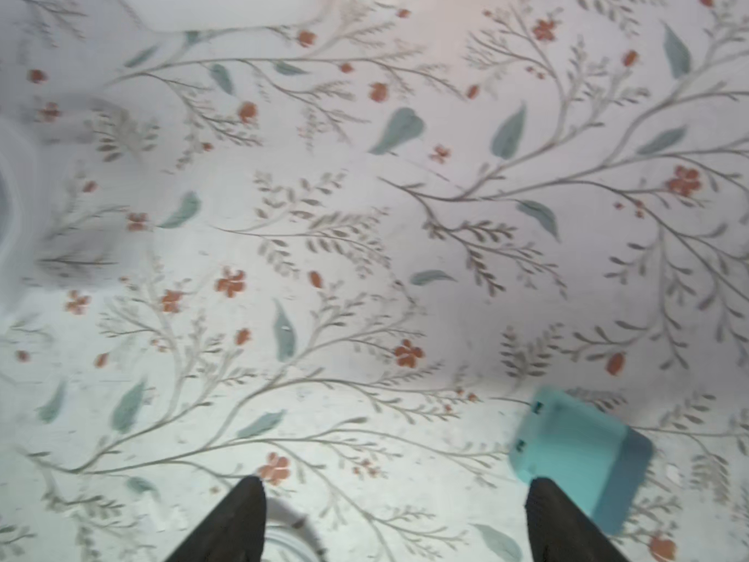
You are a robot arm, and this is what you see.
If the teal adapter at (580, 458) and the thin white coil at (301, 552) are sorted by x with reverse=True, which ends up last, the teal adapter at (580, 458) or the thin white coil at (301, 552)?
the thin white coil
After releasing the thin white coil at (301, 552), which way in the camera image should the wrist move to get to the teal adapter at (580, 458), right or left?
right
